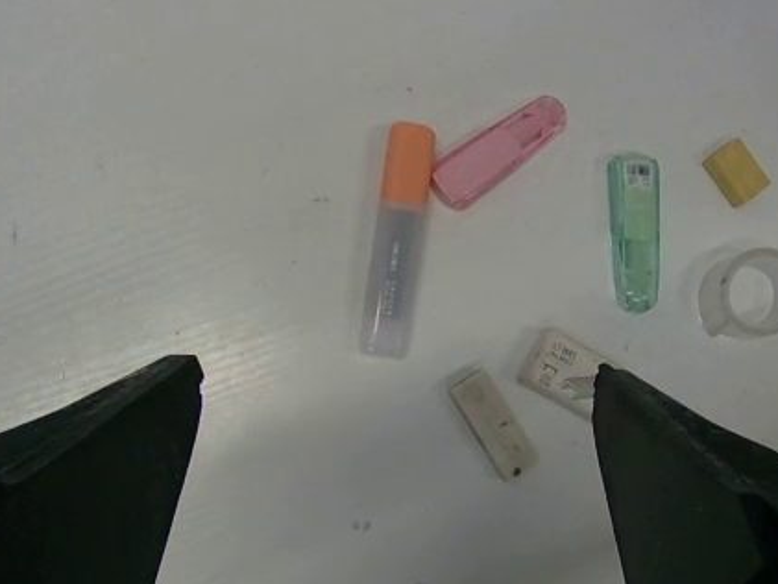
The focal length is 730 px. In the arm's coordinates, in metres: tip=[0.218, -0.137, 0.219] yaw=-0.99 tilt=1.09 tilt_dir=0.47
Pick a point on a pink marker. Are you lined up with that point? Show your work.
Pink marker: pixel (492, 156)
Where the gripper would land, going straight down: (322, 413)
Error right in the picture ≈ 0.080 m
Error up in the picture ≈ 0.131 m
Picture right, in the arm's axes = (cos(yaw), sin(yaw)) = (cos(-0.99), sin(-0.99)) = (0.549, -0.836)
Picture up, in the arm's axes = (-sin(yaw), cos(yaw)) = (0.836, 0.549)
Move = error right × picture right + error up × picture up = 0.080 × (0.549, -0.836) + 0.131 × (0.836, 0.549) = (0.153, 0.005) m
Goal = tip + move = (0.218, -0.137) + (0.153, 0.005) = (0.371, -0.132) m
Length of the move = √(0.153² + 0.005²) = 0.153 m
Lined up (within 0.02 m)? 0.153 ≥ 0.02, so no
